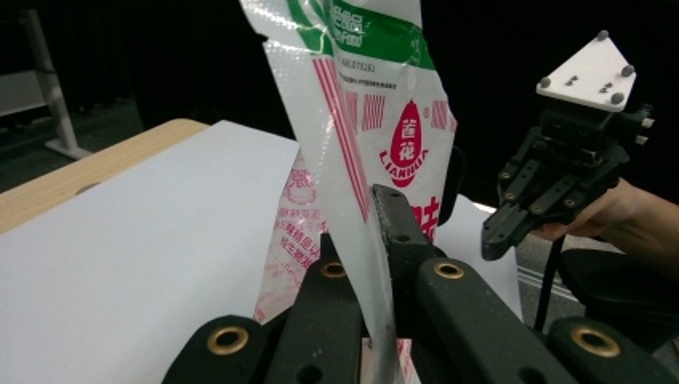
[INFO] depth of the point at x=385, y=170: 132 millimeters.
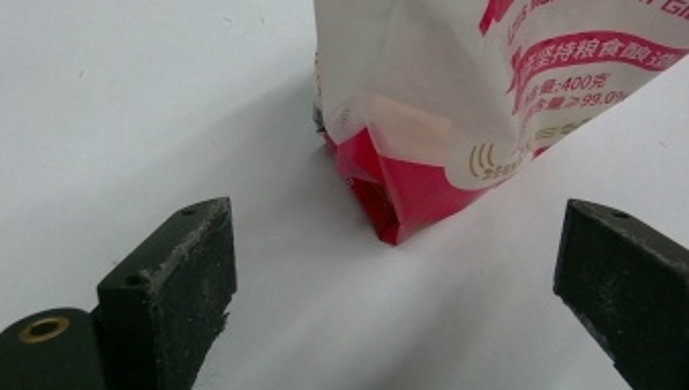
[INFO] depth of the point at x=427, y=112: 90 millimeters.
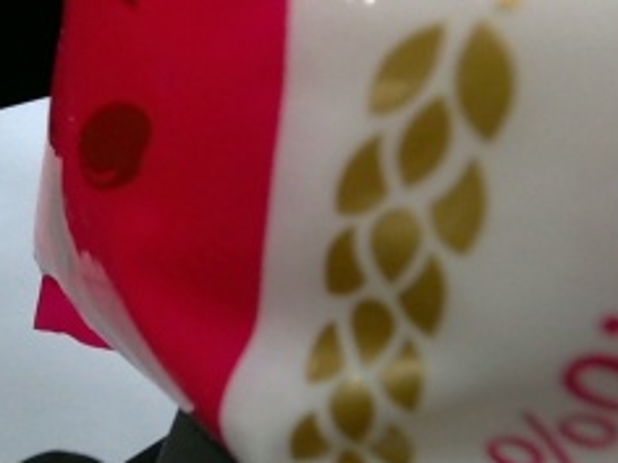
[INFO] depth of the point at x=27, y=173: 317 millimeters.
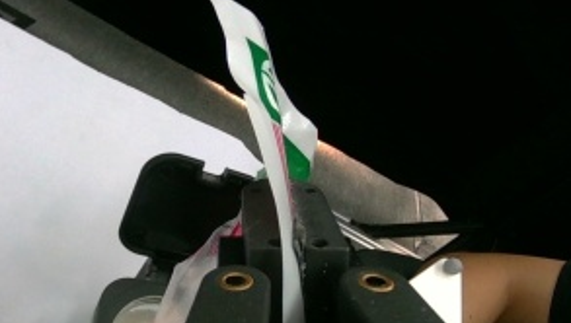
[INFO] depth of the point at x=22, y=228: 310 millimeters.
